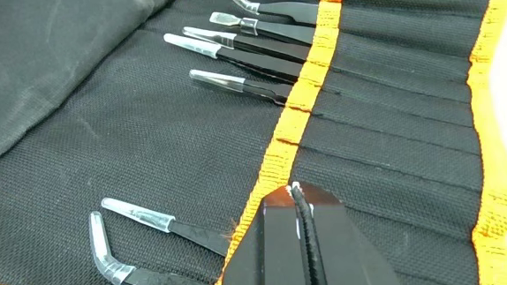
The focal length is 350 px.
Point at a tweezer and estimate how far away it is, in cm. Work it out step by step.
Position in the image: (290, 51)
Edges: (183, 32), (306, 55)
Size in pixels = √((306 − 183)² + (55 − 32)²) = 125 px
Physical size ≈ 5.7 cm
Depth = focal length × physical size ÷ size in pixels = 350 × 5.7 ÷ 125 = 16.0 cm
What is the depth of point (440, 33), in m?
0.146
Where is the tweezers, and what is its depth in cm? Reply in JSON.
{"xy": [304, 13], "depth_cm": 15.6}
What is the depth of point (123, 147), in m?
0.125
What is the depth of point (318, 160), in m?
0.116
